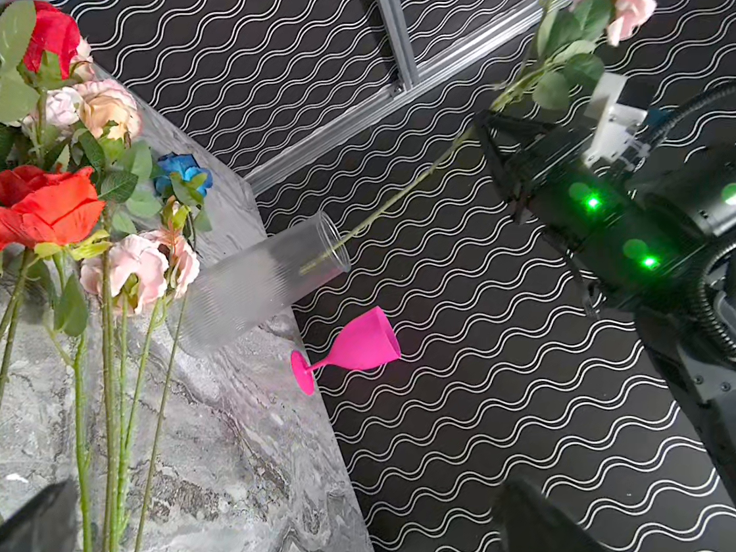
nearer to lens (the point at [0, 354] / the point at [511, 317]): the point at [0, 354]
the point at [158, 136] distance from lens: 613 millimetres
measured depth of the point at [508, 172]: 416 millimetres
